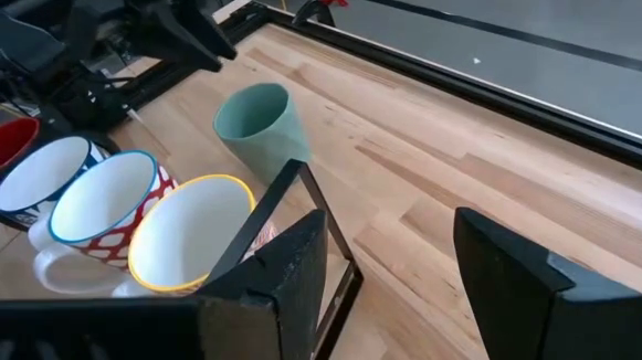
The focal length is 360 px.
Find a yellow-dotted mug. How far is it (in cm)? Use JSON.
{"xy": [190, 226], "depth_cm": 23.6}
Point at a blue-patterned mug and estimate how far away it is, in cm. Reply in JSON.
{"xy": [35, 183], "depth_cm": 31.0}
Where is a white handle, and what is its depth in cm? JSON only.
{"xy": [74, 287], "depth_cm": 26.9}
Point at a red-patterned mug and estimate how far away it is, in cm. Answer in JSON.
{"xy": [104, 204], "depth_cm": 27.3}
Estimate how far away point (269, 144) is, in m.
0.374
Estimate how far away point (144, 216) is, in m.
0.256
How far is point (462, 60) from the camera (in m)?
1.904
